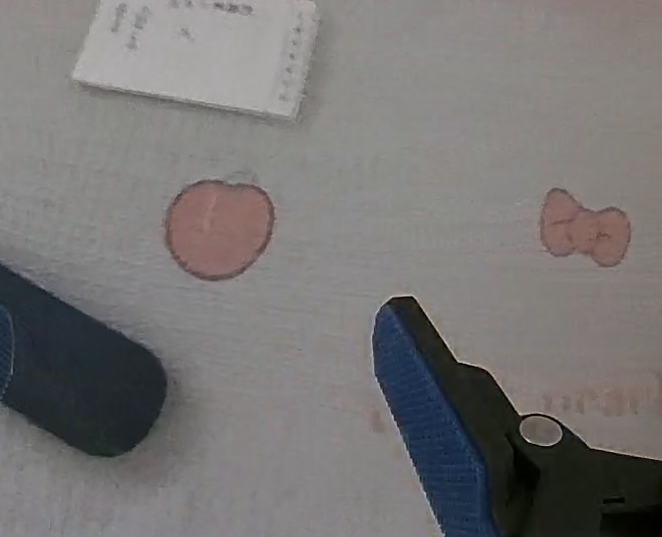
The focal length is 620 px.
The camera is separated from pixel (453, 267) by 30.9 centimetres.
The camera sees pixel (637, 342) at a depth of 30.5 centimetres.
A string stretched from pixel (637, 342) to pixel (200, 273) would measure 23.7 centimetres.
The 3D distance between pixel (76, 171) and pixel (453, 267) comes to 20.7 centimetres.
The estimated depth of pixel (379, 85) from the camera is 32.6 centimetres.
